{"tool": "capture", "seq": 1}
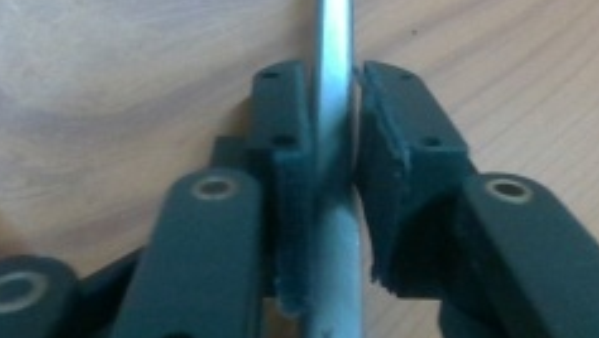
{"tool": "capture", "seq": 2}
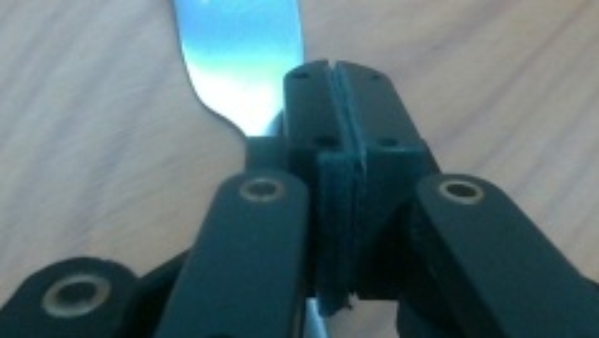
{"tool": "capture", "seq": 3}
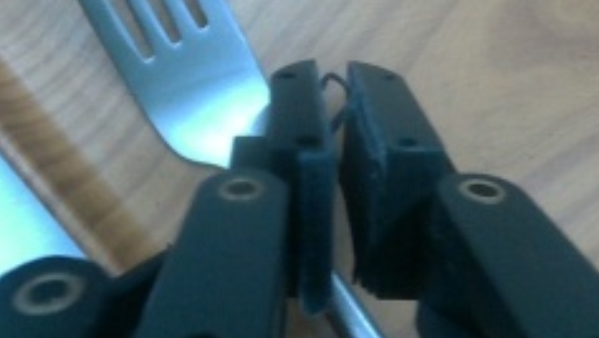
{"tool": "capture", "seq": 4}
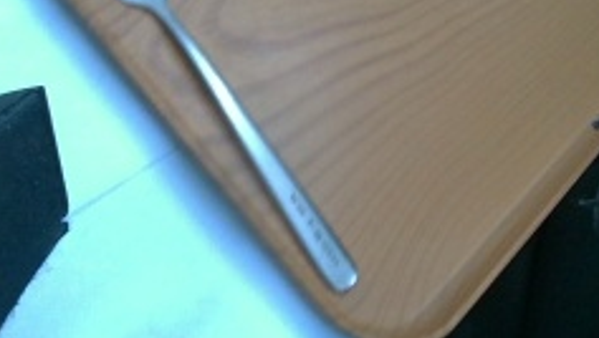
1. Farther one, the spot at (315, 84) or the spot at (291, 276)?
the spot at (315, 84)
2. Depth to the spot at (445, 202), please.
0.223 meters
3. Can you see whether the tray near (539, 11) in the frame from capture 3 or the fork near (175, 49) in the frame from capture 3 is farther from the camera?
the tray
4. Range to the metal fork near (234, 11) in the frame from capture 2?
0.106 meters
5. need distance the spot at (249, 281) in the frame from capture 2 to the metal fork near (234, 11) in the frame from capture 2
0.064 meters
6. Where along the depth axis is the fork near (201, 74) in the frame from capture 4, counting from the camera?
0.207 meters
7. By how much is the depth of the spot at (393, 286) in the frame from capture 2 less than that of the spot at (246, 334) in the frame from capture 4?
0.094 meters
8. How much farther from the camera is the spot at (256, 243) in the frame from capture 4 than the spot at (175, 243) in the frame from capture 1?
0.129 meters
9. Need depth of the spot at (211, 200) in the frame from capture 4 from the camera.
0.195 meters
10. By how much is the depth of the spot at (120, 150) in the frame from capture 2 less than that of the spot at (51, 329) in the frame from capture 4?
0.060 meters
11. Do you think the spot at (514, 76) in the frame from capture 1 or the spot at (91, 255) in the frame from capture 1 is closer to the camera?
the spot at (91, 255) in the frame from capture 1
